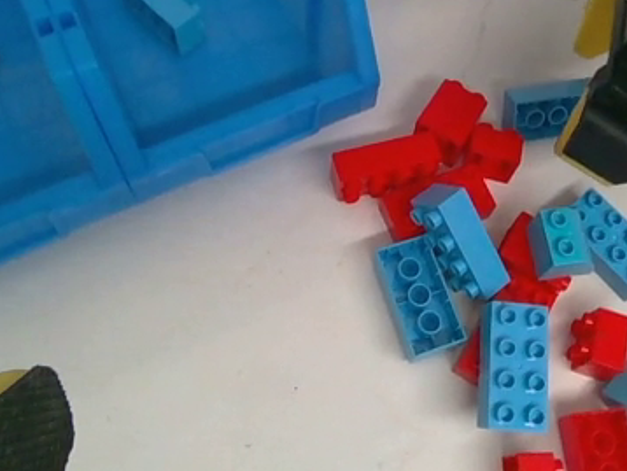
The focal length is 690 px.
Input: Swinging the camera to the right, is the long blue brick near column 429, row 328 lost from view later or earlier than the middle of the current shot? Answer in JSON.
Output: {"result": "later"}
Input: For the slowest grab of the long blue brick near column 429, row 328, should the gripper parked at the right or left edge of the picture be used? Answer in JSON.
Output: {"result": "left"}
